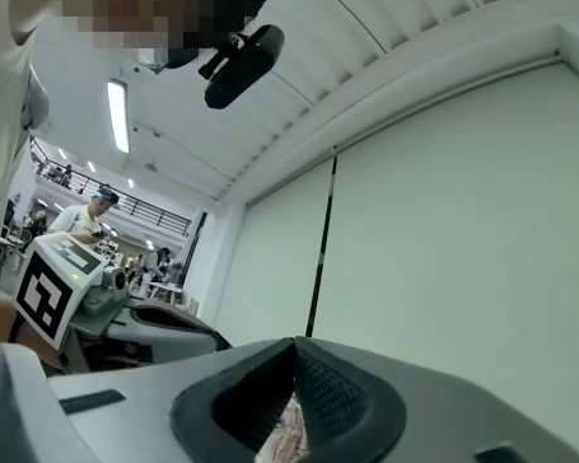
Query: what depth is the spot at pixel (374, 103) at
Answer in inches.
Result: 45.3 inches
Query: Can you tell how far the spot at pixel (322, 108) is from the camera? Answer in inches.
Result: 60.0 inches
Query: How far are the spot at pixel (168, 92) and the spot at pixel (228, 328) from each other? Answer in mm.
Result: 2708 millimeters
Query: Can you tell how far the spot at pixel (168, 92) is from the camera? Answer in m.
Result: 1.627 meters
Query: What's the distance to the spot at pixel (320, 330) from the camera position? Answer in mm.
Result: 1039 millimeters
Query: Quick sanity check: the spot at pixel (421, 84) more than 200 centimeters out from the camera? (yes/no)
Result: no
